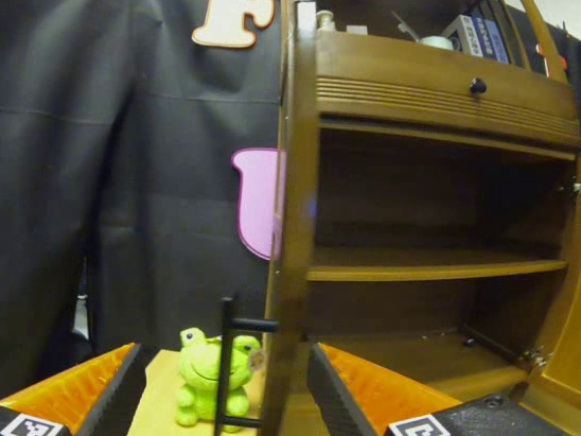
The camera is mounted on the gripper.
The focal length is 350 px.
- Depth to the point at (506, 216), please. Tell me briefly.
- That's 27.1 inches.
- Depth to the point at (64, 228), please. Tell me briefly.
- That's 19.9 inches.
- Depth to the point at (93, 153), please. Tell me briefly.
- That's 22.1 inches.
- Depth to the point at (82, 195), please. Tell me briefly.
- That's 21.6 inches.
